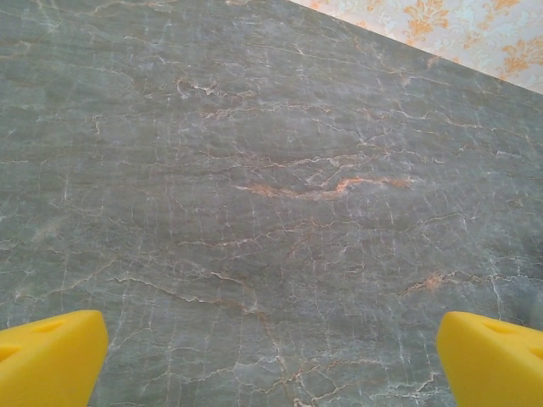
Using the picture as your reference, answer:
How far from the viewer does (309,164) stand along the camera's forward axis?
31.6cm

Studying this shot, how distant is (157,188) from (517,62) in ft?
1.633

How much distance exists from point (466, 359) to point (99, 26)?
0.416m

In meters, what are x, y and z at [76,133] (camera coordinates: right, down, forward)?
(-0.161, -0.060, 0.279)

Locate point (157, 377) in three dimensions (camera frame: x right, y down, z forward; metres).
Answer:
(-0.068, 0.108, 0.206)

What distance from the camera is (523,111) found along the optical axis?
1.441 ft

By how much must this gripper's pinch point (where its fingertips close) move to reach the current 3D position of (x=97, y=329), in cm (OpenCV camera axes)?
(-4.7, -0.1, -0.4)

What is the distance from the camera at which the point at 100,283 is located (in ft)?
0.741

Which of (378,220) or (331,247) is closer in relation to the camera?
(331,247)

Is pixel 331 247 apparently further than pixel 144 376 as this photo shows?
Yes

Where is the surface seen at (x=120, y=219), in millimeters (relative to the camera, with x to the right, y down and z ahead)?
(-111, 11, 251)

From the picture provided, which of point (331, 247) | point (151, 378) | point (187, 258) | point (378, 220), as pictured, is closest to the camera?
point (151, 378)

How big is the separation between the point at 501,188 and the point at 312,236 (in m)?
0.233

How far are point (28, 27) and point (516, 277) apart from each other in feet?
1.717

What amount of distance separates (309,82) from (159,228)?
0.773ft

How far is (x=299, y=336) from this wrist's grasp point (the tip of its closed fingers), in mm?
156

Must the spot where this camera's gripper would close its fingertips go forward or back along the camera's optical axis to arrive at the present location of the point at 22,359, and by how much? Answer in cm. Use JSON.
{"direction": "back", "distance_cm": 2.9}

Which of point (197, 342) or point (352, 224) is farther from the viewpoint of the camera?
point (352, 224)

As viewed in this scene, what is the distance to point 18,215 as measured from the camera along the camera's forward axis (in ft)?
0.776

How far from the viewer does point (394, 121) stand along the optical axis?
373 mm

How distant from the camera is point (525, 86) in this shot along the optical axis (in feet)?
1.540

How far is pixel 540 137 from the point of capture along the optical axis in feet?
1.371

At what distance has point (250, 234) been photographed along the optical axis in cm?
26.8

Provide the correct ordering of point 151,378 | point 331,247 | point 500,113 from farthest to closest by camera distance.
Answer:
point 500,113
point 331,247
point 151,378

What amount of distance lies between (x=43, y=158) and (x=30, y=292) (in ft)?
0.353

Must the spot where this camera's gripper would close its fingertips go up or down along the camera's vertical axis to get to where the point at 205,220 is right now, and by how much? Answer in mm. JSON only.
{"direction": "up", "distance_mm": 22}

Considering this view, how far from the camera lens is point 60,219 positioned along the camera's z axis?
241 mm
